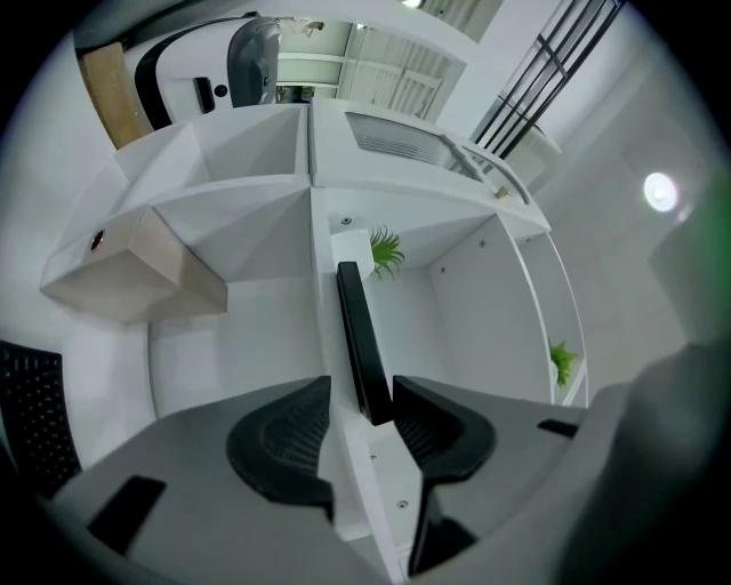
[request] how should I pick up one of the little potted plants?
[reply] Grip the pot gently, keep it upright, avoid the leaves
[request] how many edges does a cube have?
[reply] 12
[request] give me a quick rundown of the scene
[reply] A gripper is reaching into a white shelving unit with open compartments, with a long dark bar by its fingertips. There's a beige box on the left, small green plants on the right, and a keyboard at the left edge. Windows and a bright light show in the background.
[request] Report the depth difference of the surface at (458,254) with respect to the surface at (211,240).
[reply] ~17.8 cm
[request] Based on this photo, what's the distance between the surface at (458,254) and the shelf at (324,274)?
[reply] ~34.4 cm
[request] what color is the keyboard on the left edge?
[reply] Black
